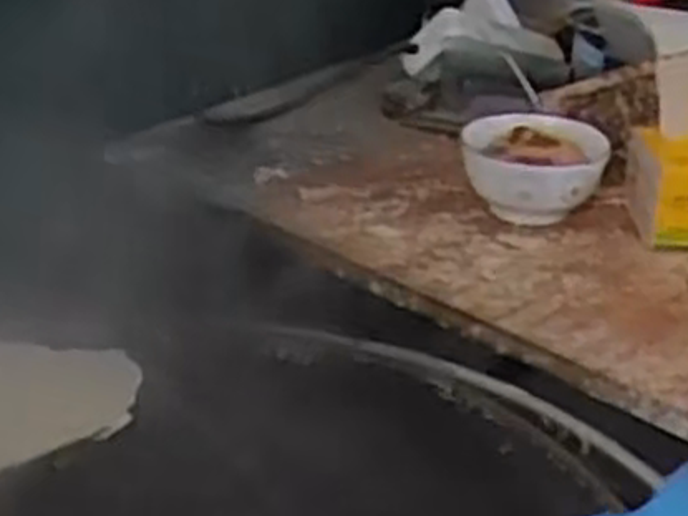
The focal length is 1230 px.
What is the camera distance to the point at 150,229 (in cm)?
113.8

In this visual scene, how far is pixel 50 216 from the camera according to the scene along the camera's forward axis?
1.15m

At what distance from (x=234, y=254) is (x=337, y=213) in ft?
0.46

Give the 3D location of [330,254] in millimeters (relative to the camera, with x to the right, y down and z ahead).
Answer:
(-9, -2, 974)

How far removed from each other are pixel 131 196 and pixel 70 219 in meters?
0.06

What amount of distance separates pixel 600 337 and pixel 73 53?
2.671 ft

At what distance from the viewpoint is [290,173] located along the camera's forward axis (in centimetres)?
115.3

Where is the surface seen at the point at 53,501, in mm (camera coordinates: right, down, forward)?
(-147, 125, 650)

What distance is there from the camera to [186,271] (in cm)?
115.2

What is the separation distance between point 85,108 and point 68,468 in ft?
2.87

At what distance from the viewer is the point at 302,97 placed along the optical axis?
48.87 inches

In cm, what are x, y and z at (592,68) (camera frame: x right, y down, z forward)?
(24.5, -18.6, 119.9)

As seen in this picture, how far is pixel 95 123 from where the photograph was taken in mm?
1516

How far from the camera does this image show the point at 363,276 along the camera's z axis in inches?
37.13

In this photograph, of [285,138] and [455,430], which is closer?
[455,430]

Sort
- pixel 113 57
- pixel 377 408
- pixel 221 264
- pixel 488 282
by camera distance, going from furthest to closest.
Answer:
pixel 113 57, pixel 221 264, pixel 488 282, pixel 377 408

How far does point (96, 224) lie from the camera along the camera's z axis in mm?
1149

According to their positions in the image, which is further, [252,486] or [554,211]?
[554,211]

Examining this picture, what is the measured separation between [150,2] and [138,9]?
0.02 metres

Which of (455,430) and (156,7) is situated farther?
(156,7)

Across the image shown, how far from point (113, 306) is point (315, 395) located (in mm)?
494

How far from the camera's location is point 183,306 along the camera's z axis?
1.17m

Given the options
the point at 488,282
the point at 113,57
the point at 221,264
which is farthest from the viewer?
the point at 113,57
